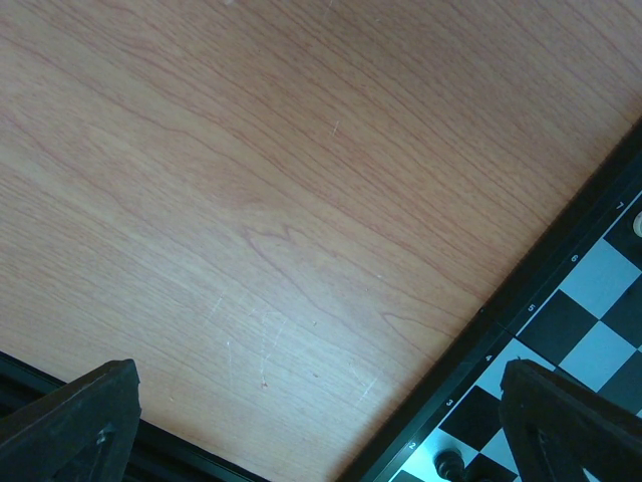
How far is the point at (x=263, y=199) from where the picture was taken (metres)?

About 0.187 metres.

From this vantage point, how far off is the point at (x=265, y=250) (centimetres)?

About 19.3 centimetres.

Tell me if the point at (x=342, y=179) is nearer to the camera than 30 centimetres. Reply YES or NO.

YES.

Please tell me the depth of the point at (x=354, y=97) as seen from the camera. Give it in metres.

About 0.178 metres.

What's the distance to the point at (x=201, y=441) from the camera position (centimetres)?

About 21.8 centimetres.

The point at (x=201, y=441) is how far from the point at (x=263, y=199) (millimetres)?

About 141 millimetres.

